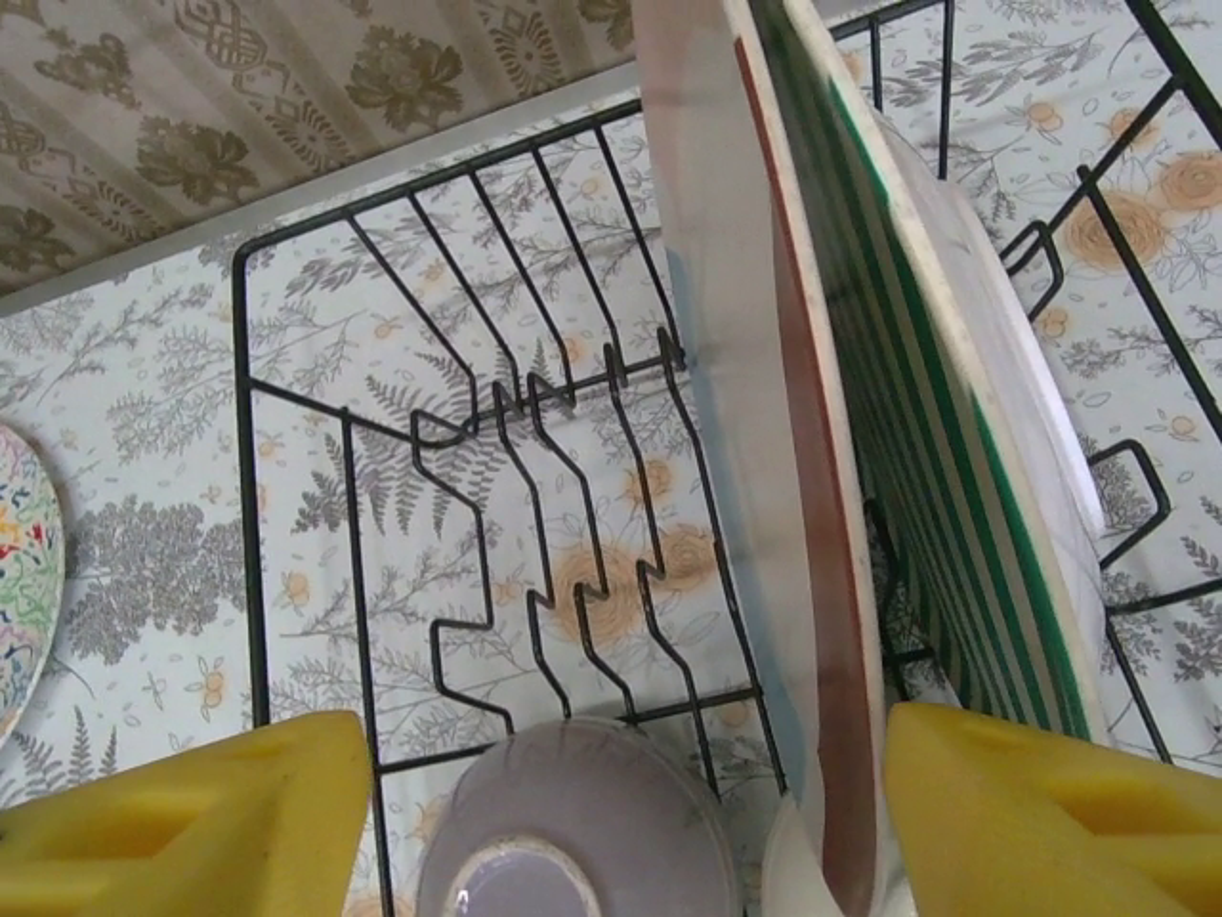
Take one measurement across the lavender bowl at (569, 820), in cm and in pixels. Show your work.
Physical size ≈ 9.2 cm
Opposite edges: (442, 817), (718, 817)
Size in pixels = 718 − 442 = 276 px
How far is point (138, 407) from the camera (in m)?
0.43
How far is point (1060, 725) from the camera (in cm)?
10.2
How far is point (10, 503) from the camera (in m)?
0.42
